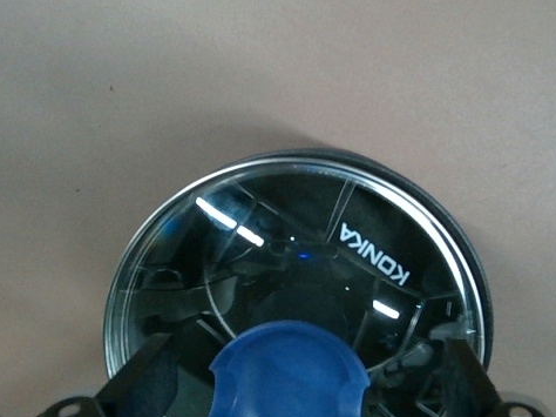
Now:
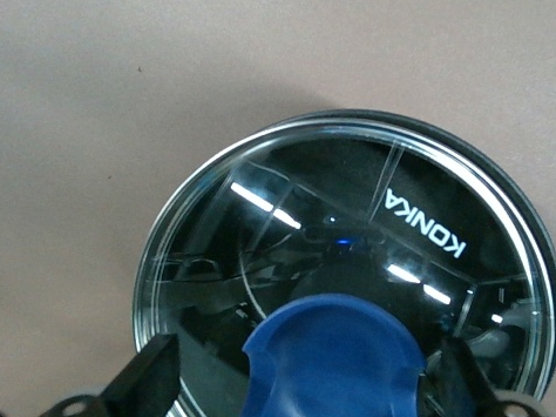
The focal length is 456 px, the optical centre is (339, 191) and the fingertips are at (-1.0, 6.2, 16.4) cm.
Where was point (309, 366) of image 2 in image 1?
[269, 382]
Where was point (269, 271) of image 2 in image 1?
[231, 282]
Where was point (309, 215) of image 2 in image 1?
[270, 232]
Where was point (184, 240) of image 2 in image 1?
[153, 253]
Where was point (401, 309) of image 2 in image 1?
[353, 322]
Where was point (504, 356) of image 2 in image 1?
[428, 366]
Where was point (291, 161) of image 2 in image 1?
[257, 183]
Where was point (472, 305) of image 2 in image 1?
[419, 319]
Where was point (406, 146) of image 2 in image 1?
[360, 183]
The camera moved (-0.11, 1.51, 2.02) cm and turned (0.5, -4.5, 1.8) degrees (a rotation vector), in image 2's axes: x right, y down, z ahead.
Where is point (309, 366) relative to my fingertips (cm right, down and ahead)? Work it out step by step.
Match in image 1: (269, 382)
Lens distortion: small
Without the rotation = (269, 382) rotated by (-0.5, 4.5, -1.8) degrees = (311, 387)
Disparity in y = 387 − 366 = 21 px
Pixels from centre = 387 − 191 = 196 px
Depth = (focal length × move down − pixels from centre × move ahead) ÷ disparity = (456 × 1.51 − 196 × 2.02) ÷ 21 = (688.56 − 395.92) ÷ 21 = 292.64 ÷ 21 = 13.9 cm
Right of the camera = (x − centre x) × depth ÷ focal length = (309 − 339) × 13.9 ÷ 456 = -0.9 cm
Down from the camera = (y − centre y) × depth ÷ focal length = (366 − 191) × 13.9 ÷ 456 = 5.3 cm
Offset = (right, down, depth) − fingertips = (-0.9, 5.3, 13.9) − (-1.0, 6.2, 16.4) = (0.1, -0.9, -2.5) cm
Is that point where the fingertips would close? maybe
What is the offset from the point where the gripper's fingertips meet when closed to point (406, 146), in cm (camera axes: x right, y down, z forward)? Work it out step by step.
Match in image 1: (360, 183)
Lens distortion: small
Without the rotation = (360, 183) rotated by (-0.5, 4.5, -1.8) degrees = (396, 186)
Disparity in y = 186 − 146 = 40 px
Pixels from centre = 186 − 191 = -5 px
Depth = (focal length × move down − pixels from centre × move ahead) ÷ disparity = (456 × 1.51 − (-5) × 2.02) ÷ 40 = (688.56 − (-10.1)) ÷ 40 = 698.66 ÷ 40 = 17.5 cm
Right of the camera = (x − centre x) × depth ÷ focal length = (406 − 339) × 17.5 ÷ 456 = 2.6 cm
Down from the camera = (y − centre y) × depth ÷ focal length = (146 − 191) × 17.5 ÷ 456 = -1.7 cm
Offset = (right, down, depth) − fingertips = (2.6, -1.7, 17.5) − (-1.0, 6.2, 16.4) = (3.6, -7.9, 1.1) cm
Is that point where the fingertips would close? no
